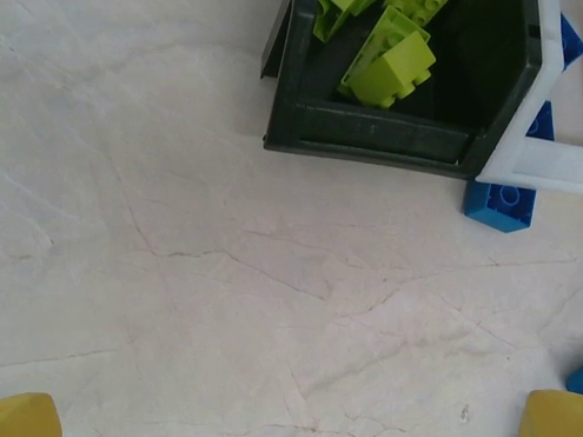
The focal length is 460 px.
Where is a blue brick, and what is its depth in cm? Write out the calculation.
Position in the image: (502, 204)
Edges: (463, 202), (532, 213)
Span in pixels = √((532 - 463)² + (213 - 202)²) = 70 px
Real span ≈ 3.9 cm
Depth = focal length · real span / span in pixels = 460 · 3.9 / 70 = 25.6 cm
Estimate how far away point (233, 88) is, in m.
0.258
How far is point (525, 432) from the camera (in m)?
0.093
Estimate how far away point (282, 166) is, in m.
0.257
